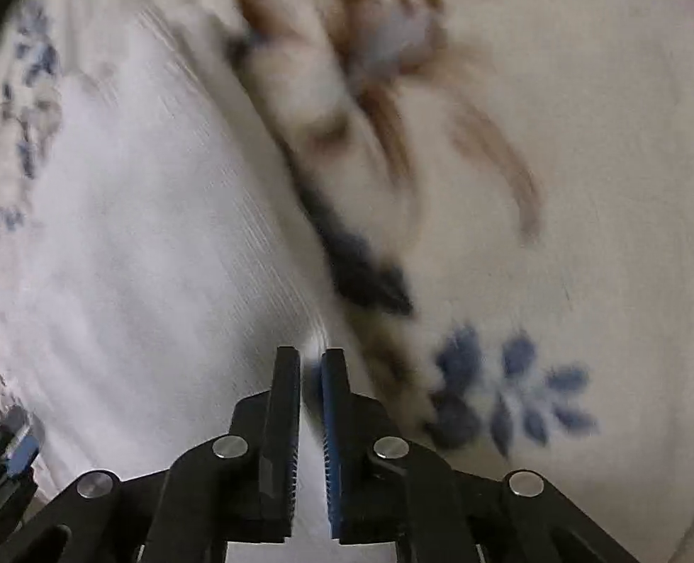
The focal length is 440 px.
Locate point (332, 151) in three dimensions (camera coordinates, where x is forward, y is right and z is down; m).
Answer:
(0.128, -0.004, -0.040)

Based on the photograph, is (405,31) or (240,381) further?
(240,381)

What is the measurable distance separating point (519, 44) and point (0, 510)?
435mm

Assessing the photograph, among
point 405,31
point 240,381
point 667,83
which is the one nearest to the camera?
point 667,83

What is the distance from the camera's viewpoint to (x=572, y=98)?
3.55 inches

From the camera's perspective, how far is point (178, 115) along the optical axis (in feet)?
0.421

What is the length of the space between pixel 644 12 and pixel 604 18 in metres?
0.012

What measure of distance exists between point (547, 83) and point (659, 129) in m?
0.032

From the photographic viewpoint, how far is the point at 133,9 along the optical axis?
5.74 inches

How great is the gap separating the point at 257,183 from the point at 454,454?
0.114 meters

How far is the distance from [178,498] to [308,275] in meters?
0.080

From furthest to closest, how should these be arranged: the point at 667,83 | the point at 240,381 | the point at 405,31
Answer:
the point at 240,381
the point at 405,31
the point at 667,83

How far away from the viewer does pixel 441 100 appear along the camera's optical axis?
10.7 centimetres

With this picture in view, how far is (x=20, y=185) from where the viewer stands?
0.238 metres

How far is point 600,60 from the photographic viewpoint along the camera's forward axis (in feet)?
0.273

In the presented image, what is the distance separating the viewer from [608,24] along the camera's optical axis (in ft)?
0.258

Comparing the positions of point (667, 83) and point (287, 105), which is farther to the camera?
point (287, 105)

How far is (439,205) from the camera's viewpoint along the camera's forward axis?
0.384ft

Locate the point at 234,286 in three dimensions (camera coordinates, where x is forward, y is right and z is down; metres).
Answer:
(0.133, -0.035, 0.002)

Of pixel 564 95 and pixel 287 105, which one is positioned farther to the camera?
pixel 287 105

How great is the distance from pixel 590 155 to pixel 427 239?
0.052m

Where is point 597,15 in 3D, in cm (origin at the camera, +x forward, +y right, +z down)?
(7.9, 6.5, -6.5)

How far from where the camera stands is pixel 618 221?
0.093 meters
